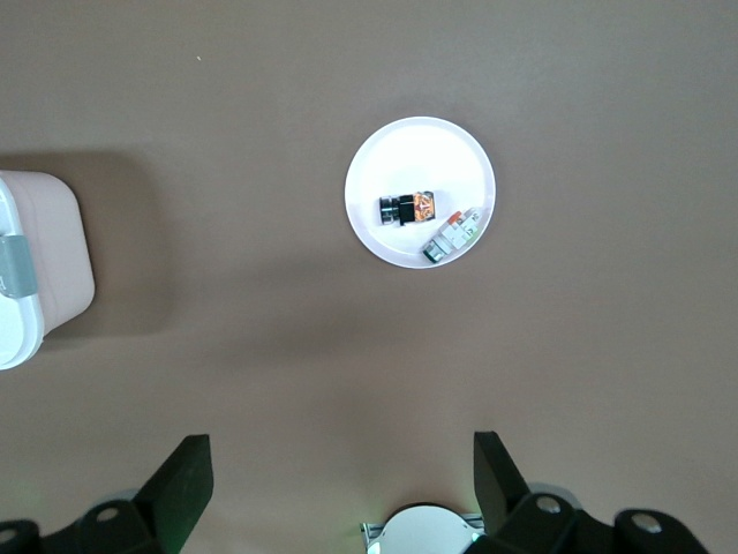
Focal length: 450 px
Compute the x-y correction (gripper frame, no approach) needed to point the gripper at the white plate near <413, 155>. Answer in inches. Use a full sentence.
To center the white plate near <413, 155> on the tool axis, the gripper moves 2.6 in to the right and 6.5 in up.
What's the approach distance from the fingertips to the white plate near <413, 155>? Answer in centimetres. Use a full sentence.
The approach depth from the fingertips to the white plate near <413, 155> is about 41.0 cm.
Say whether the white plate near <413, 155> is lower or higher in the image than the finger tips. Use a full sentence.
The white plate near <413, 155> is higher in the image.
